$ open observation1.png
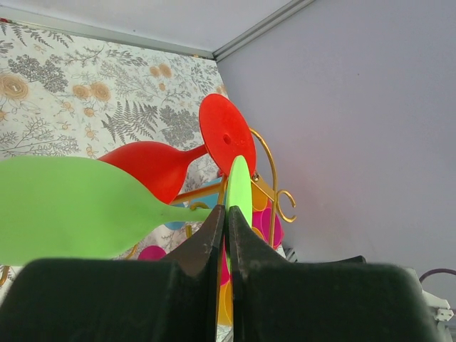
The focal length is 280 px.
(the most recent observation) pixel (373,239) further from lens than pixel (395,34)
Yep

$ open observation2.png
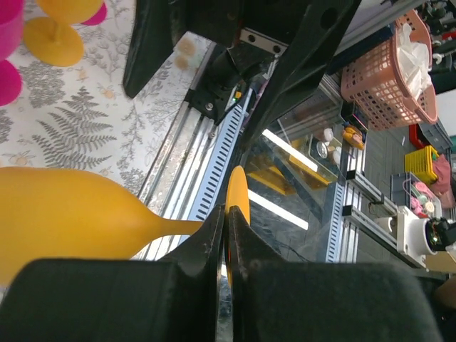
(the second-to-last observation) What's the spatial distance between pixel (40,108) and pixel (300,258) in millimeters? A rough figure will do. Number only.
873

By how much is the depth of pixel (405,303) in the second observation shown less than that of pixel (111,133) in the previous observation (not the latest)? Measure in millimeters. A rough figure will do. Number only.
502

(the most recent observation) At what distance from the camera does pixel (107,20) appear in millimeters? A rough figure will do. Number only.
451

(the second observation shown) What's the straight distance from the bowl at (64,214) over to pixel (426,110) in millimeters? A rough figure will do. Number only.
1036

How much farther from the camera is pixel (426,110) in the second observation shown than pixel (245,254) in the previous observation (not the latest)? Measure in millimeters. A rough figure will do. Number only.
784

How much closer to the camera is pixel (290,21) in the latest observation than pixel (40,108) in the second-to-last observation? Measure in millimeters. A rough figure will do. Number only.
258

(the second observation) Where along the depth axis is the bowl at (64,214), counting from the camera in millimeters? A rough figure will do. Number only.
154

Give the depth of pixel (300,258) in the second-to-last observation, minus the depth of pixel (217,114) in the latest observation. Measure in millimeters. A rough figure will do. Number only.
443

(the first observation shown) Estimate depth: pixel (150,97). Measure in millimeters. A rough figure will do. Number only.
641

